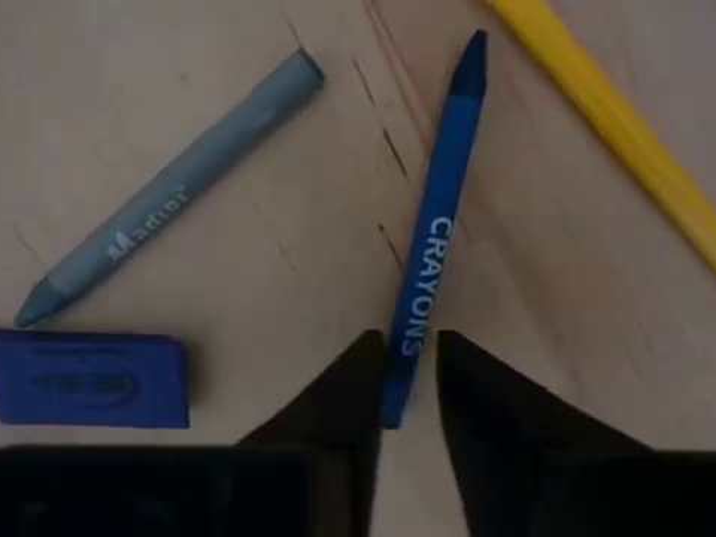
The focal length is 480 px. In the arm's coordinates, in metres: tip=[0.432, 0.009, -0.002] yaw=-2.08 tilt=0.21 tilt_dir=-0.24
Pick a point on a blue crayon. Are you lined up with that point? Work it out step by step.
Blue crayon: at (427, 267)
Spot straight below the gripper: (418, 357)
Error right in the image ≈ 0.001 m
Error up in the image ≈ 0.021 m
Image right, in the arm's axes = (cos(yaw), sin(yaw)) = (cos(-2.08), sin(-2.08)) = (-0.487, -0.873)
Image up, in the arm's axes = (-sin(yaw), cos(yaw)) = (0.873, -0.487)
Move = error right * image right + error up * image up = 0.001 * (-0.487, -0.873) + 0.021 * (0.873, -0.487) = (0.018, -0.011) m
Target = tip + move = (0.432, 0.009) + (0.018, -0.011) = (0.450, -0.002) m
Distance to move = sqrt(0.018^2 + (-0.011)^2) = 0.021 m
Lined up (within 0.02 m)? 0.021 >= 0.02, so no
